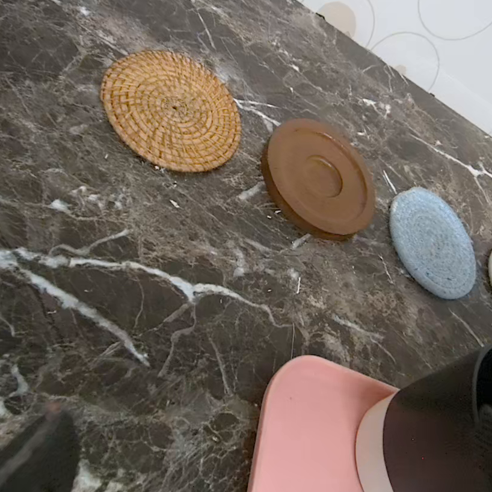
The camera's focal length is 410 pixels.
Operator: Any idea how wide the smooth brown disc located at (319, 183) is? Use cm.
Robot: roughly 10.6 cm
Operator: Tell me the distance from the viewpoint to the smooth brown disc located at (319, 183). Use cm.
Robot: roughly 34.5 cm
Operator: depth from camera for the blue-grey knitted round
Use cm.
Robot: roughly 38.5 cm
